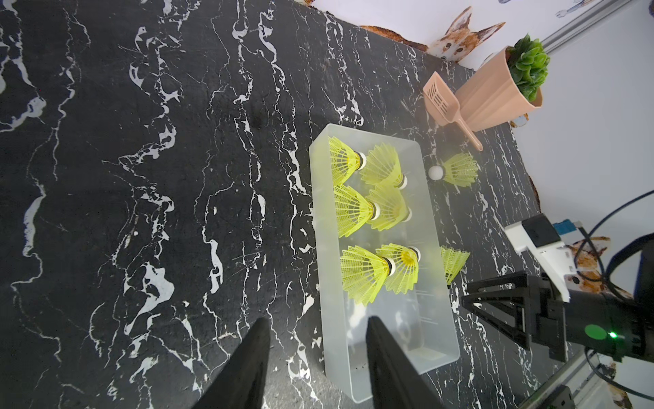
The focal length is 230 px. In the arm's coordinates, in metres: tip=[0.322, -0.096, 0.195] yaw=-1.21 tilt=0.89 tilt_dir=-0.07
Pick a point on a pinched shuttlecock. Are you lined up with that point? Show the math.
Pinched shuttlecock: pixel (366, 269)
Where the gripper would land if lowered straight down: (243, 299)
Error right in the picture ~ 0.140 m
Error up in the picture ~ 0.029 m
Picture right, in the arm's axes = (cos(yaw), sin(yaw)) = (cos(-1.21), sin(-1.21)) = (0.353, -0.936)
Picture up, in the arm's axes = (-sin(yaw), cos(yaw)) = (0.936, 0.353)
Move = error right * picture right + error up * picture up = 0.140 * (0.353, -0.936) + 0.029 * (0.936, 0.353) = (0.077, -0.121) m
Goal = tip + move = (0.322, -0.096) + (0.077, -0.121) = (0.399, -0.217) m
Length of the move = sqrt(0.077**2 + (-0.121)**2) = 0.143 m
Lined up (within 0.02 m)? 0.143 >= 0.02, so no
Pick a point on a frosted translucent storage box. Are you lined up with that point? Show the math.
Frosted translucent storage box: pixel (414, 314)
Where the gripper would land if lowered straight down: (243, 299)
Error right in the picture ~ 0.252 m
Error up in the picture ~ -0.030 m
Picture right, in the arm's axes = (cos(yaw), sin(yaw)) = (cos(-1.21), sin(-1.21)) = (0.353, -0.936)
Picture up, in the arm's axes = (-sin(yaw), cos(yaw)) = (0.936, 0.353)
Move = error right * picture right + error up * picture up = 0.252 * (0.353, -0.936) + (-0.030) * (0.936, 0.353) = (0.061, -0.246) m
Goal = tip + move = (0.322, -0.096) + (0.061, -0.246) = (0.383, -0.342) m
Length of the move = sqrt(0.061**2 + (-0.246)**2) = 0.253 m
Lined up (within 0.02 m)? 0.253 >= 0.02, so no
